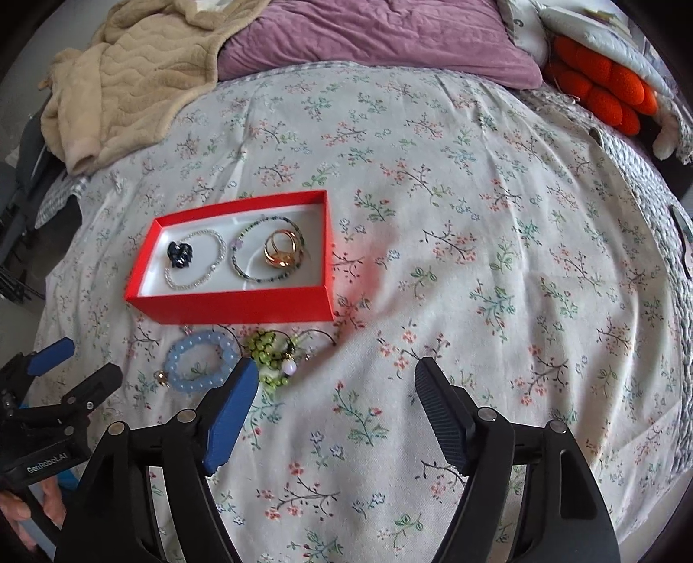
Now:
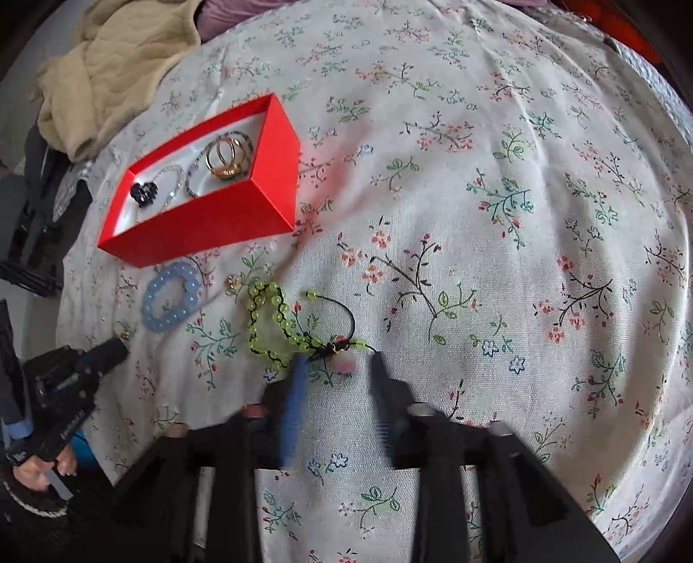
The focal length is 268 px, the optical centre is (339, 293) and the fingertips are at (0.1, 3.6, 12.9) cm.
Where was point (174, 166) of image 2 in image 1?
[211, 231]
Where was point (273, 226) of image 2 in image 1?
[317, 315]
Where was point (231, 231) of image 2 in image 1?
[277, 315]
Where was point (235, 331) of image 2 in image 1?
[278, 400]
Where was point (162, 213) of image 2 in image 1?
[212, 291]
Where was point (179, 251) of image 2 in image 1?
[215, 321]
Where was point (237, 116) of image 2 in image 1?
[285, 202]
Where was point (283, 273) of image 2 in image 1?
[329, 358]
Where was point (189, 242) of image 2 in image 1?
[231, 316]
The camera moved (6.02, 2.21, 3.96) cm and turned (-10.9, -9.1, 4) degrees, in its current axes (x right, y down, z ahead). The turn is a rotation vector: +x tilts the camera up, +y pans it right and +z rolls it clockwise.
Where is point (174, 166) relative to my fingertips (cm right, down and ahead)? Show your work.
Same point in image 1: (211, 231)
Lens distortion: too large to triangulate
Depth: about 18.7 cm
Right of the camera: about -14.9 cm
Down from the camera: about -11.5 cm
Offset = (right, down, depth) - fingertips = (-14.9, -11.5, 18.7) - (0.1, 3.6, 12.9) = (-15.0, -15.1, 5.8) cm
Would closing now pinch that exact spot? no
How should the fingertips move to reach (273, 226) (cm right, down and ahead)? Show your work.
Same point in image 1: (317, 315)
Lens distortion: small
Without the rotation = (317, 315) rotated by (10.9, 9.1, -4) degrees = (360, 264)
Shift in x = 360 - 273 = 87 px
Pixels from centre = 360 - 339 = 21 px
Depth = (focal length * move right - pixels from centre * move ahead) / shift = (268 * 6.02 - 21 * 3.96) / 87 = (1613.36 - 83.16) / 87 = 1530.2 / 87 = 17.6 cm
Right of the camera: about -4.6 cm
Down from the camera: about -4.6 cm
Offset = (right, down, depth) - fingertips = (-4.6, -4.6, 17.6) - (0.1, 3.6, 12.9) = (-4.7, -8.2, 4.7) cm
Would closing now pinch that exact spot? no
